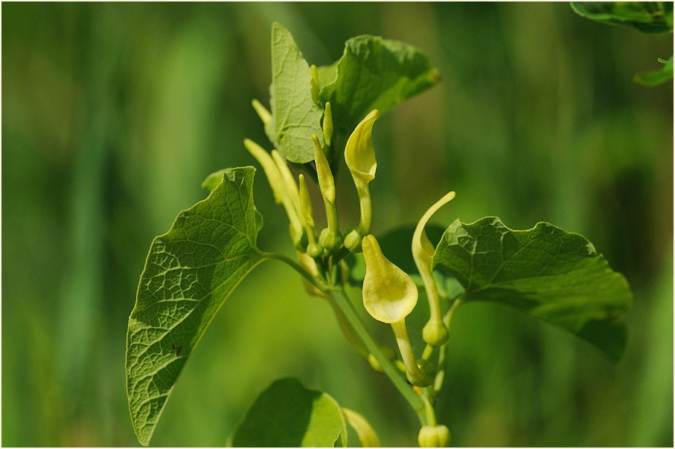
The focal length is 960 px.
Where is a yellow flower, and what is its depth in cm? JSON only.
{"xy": [392, 303], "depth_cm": 16.9}
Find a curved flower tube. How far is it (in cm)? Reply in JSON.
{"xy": [427, 275], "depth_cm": 18.4}
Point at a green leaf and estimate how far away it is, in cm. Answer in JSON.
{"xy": [539, 276], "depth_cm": 19.0}
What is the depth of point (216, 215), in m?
0.177
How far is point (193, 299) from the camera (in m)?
0.180
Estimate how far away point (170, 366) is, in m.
0.182
